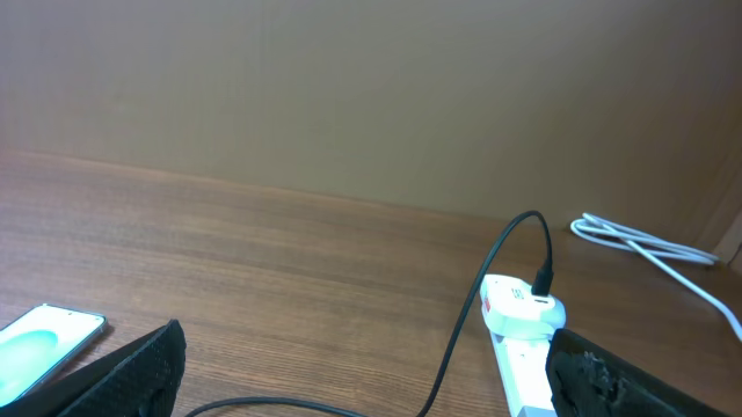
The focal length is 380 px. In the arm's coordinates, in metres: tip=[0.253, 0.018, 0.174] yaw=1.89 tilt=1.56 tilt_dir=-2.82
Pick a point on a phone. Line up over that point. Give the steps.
Phone: pixel (46, 342)
Going straight down, the gripper lands: below the picture
Error right in the picture ≈ -0.232 m
Error up in the picture ≈ 0.145 m
Picture right, in the arm's axes = (cos(yaw), sin(yaw)) = (cos(1.89), sin(1.89)) = (-0.314, 0.949)
Picture up, in the arm's axes = (-sin(yaw), cos(yaw)) = (-0.949, -0.314)
Move = error right × picture right + error up × picture up = -0.232 × (-0.314, 0.949) + 0.145 × (-0.949, -0.314) = (-0.065, -0.266) m
Target = tip + move = (0.253, 0.018) + (-0.065, -0.266) = (0.188, -0.248) m
Length of the move = √((-0.065)² + (-0.266)²) = 0.274 m
Lined up before the move (within 0.02 m)? 0.274 ≥ 0.02, so no
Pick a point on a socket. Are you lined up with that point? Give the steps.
Socket: pixel (522, 319)
Going straight down, the gripper lands: below the picture
Error right in the picture ≈ 0.152 m
Error up in the picture ≈ 0.186 m
Picture right, in the arm's axes = (cos(yaw), sin(yaw)) = (cos(1.89), sin(1.89)) = (-0.314, 0.949)
Picture up, in the arm's axes = (-sin(yaw), cos(yaw)) = (-0.949, -0.314)
Move = error right × picture right + error up × picture up = 0.152 × (-0.314, 0.949) + 0.186 × (-0.949, -0.314) = (-0.224, 0.086) m
Target = tip + move = (0.253, 0.018) + (-0.224, 0.086) = (0.029, 0.104) m
Length of the move = √((-0.224)² + 0.086²) = 0.240 m
Lined up (within 0.02 m)? 0.240 ≥ 0.02, so no
